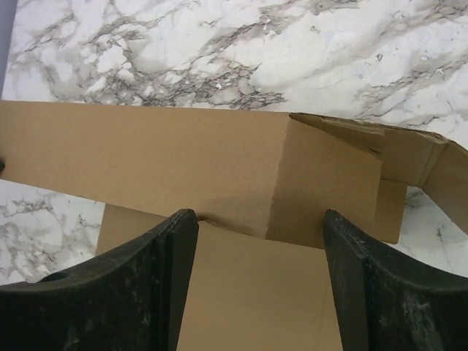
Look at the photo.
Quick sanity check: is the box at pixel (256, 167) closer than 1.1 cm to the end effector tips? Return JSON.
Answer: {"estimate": false}
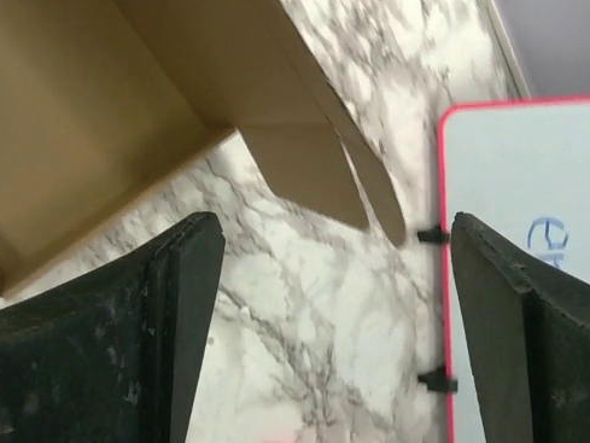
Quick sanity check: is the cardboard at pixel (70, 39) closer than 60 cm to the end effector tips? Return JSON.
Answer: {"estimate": true}
